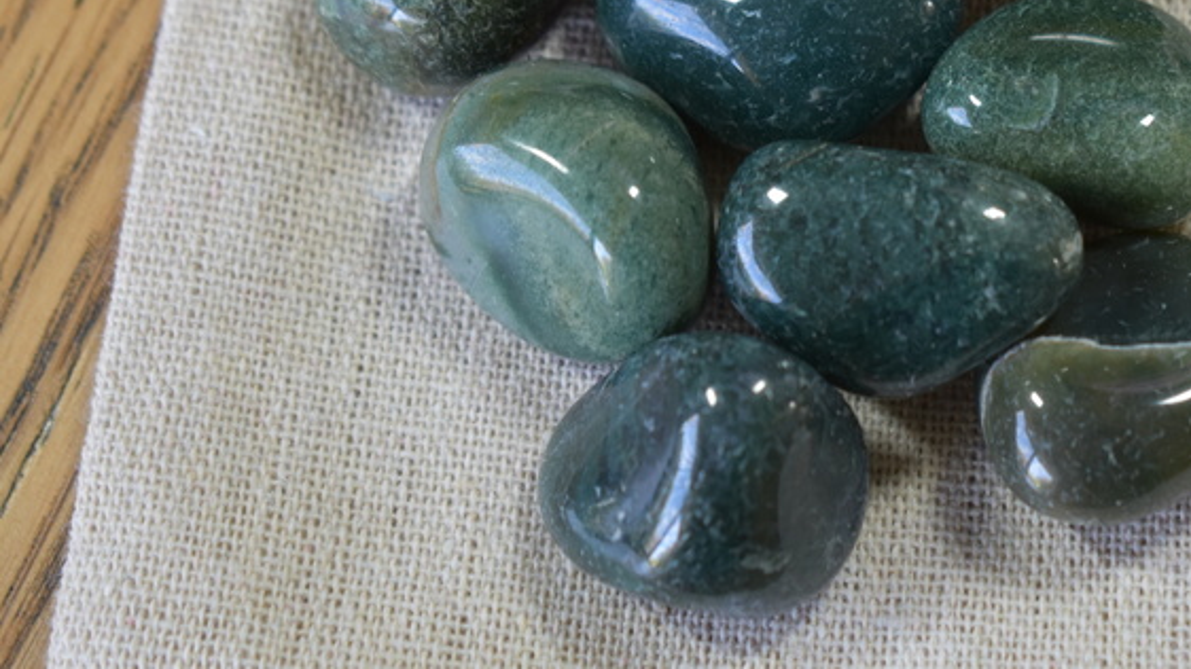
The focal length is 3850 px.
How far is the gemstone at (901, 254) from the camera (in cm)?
29.4
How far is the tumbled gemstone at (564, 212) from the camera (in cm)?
29.6
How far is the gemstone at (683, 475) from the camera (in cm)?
28.7
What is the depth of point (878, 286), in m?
0.285
